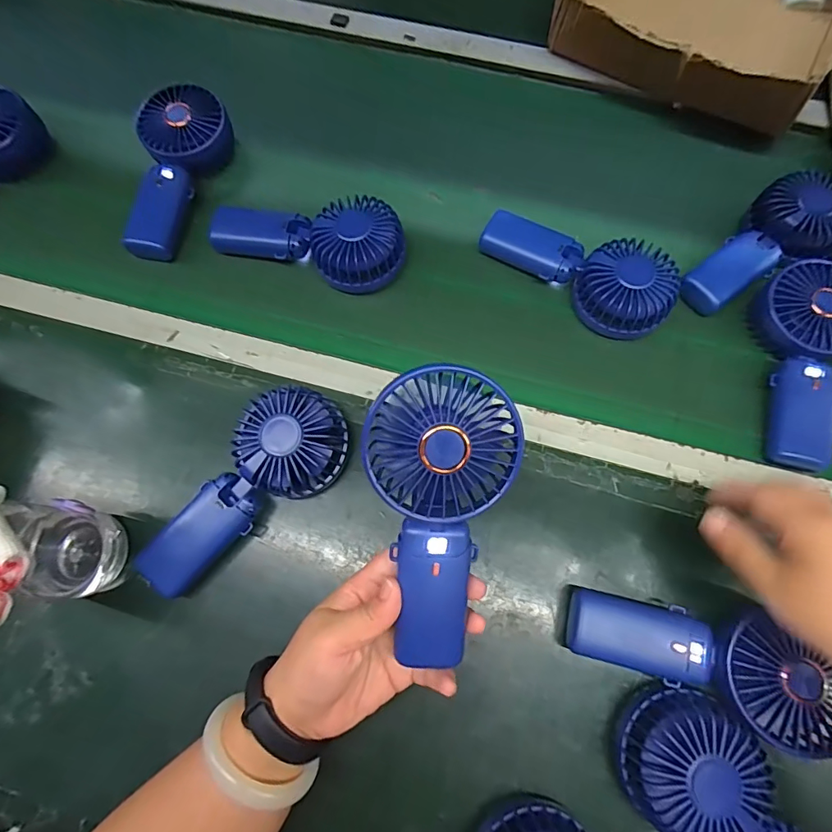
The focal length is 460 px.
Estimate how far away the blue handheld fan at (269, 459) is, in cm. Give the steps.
Opposite edges: (322, 394), (173, 598)
Physical size ≈ 19.4 cm
Apparent size = √((322 - 173)² + (598 - 394)²) = 253 px
Distance from the camera = focal length · physical size / apparent size = 460 · 19.4 / 253 = 35.3 cm
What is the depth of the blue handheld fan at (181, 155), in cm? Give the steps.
Opposite edges: (190, 83), (169, 262)
Physical size ≈ 18.1 cm
Apparent size = √((190 - 169)² + (262 - 83)²) = 180 px
Distance from the camera = focal length · physical size / apparent size = 460 · 18.1 / 180 = 46.3 cm
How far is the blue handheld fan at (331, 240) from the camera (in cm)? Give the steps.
Opposite edges: (210, 245), (403, 230)
Physical size ≈ 18.9 cm
Apparent size = √((403 - 210)² + (245 - 230)²) = 194 px
Distance from the camera = focal length · physical size / apparent size = 460 · 18.9 / 194 = 44.8 cm
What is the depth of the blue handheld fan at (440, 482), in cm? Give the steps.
Opposite edges: (483, 374), (396, 660)
Physical size ≈ 17.7 cm
Apparent size = √((483 - 396)² + (660 - 374)²) = 299 px
Distance from the camera = focal length · physical size / apparent size = 460 · 17.7 / 299 = 27.2 cm
